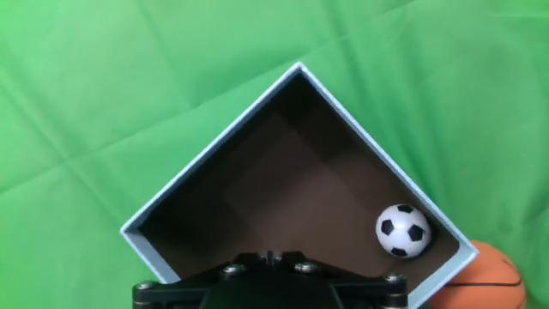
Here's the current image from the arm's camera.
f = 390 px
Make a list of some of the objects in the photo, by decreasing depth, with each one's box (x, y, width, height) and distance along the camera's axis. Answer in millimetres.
light blue box: [121, 63, 357, 246], 294 mm
small soccer ball: [376, 204, 55, 54], 249 mm
orange basketball: [427, 241, 99, 68], 227 mm

